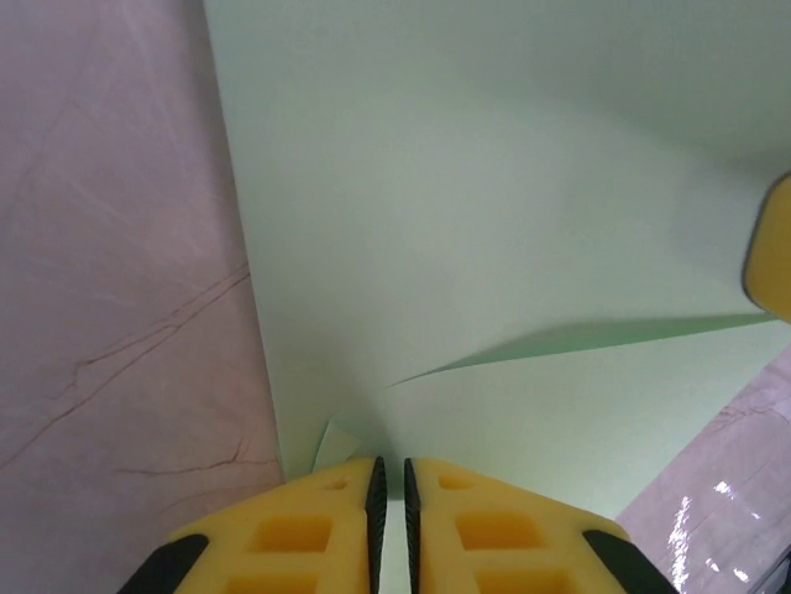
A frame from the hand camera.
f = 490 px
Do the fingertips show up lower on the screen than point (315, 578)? no
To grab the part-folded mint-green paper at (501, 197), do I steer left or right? right
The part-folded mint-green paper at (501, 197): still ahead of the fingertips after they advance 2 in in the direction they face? no
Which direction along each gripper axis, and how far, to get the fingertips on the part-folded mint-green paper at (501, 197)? right: 0.8 in, then up: 2.0 in, then forward: 0.8 in
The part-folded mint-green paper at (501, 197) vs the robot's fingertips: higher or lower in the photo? higher
